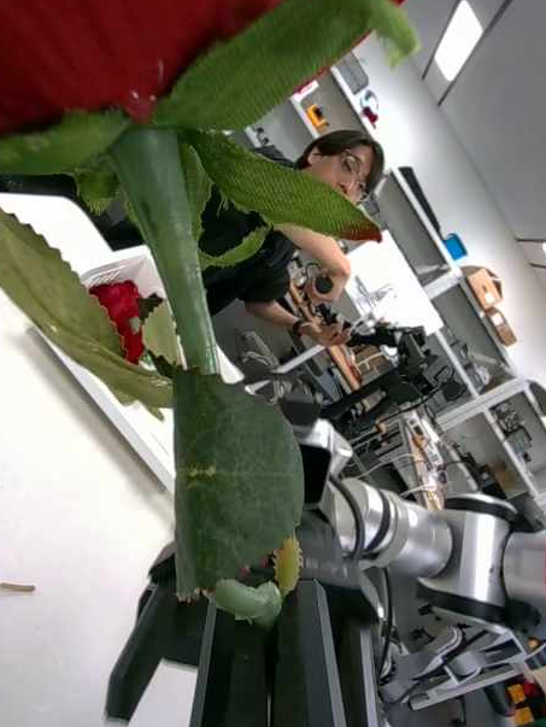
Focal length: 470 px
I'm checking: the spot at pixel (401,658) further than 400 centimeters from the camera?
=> No
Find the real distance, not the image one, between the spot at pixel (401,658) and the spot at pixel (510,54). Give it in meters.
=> 4.479
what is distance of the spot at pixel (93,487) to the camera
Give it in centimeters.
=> 59.1
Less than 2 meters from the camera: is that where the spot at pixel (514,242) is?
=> No
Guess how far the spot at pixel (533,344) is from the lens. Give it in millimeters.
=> 5501
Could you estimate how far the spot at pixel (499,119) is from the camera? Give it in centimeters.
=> 448.9
